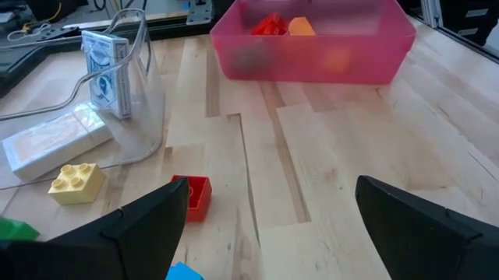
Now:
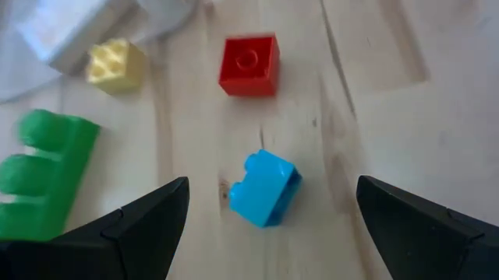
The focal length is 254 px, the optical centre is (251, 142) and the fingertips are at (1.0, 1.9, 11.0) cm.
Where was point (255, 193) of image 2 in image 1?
out of view
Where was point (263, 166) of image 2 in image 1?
[180, 277]
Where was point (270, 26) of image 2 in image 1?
[209, 172]
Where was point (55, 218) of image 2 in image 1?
out of view
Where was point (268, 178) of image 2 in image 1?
out of view
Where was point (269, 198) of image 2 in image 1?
out of view
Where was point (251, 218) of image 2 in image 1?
out of view
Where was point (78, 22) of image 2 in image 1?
[59, 146]
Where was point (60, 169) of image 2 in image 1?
out of view
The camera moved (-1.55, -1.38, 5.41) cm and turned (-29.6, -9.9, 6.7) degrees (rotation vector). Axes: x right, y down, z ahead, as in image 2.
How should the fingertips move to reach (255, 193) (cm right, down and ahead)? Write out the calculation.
Same point in image 1: out of view, so can't triangulate
Estimated depth ≈ 11.2 cm
Right of the camera = (x - centre x) * depth / focal length = (255 - 251) * 11.2 / 254 = 0.2 cm
Down from the camera = (y - centre y) * depth / focal length = (193 - 142) * 11.2 / 254 = 2.2 cm
Offset = (right, down, depth) - fingertips = (0.2, 2.2, 11.2) - (1.0, 1.9, 11.0) = (-0.8, 0.3, 0.2) cm
Is that point where the fingertips would close? yes
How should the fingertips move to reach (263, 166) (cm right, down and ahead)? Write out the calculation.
Same point in image 1: (180, 277)
Lens distortion: small
Corrected for the turn = (180, 277) rotated by (29.6, 9.9, -6.7) degrees = (239, 137)
Shift in y = 137 - 166 = -29 px
Pixels from centre = 137 - 142 = -5 px
Depth = (focal length * move down - pixels from centre * move ahead) / shift = (254 * (-1.38) - (-5) * 5.41) / (-29) = (-350.52 - (-27.05)) / (-29) = -323.47 / (-29) = 11.2 cm
Right of the camera = (x - centre x) * depth / focal length = (263 - 251) * 11.2 / 254 = 0.5 cm
Down from the camera = (y - centre y) * depth / focal length = (166 - 142) * 11.2 / 254 = 1.1 cm
Offset = (right, down, depth) - fingertips = (0.5, 1.1, 11.2) - (1.0, 1.9, 11.0) = (-0.5, -0.8, 0.2) cm
Is that point where the fingertips would close? maybe
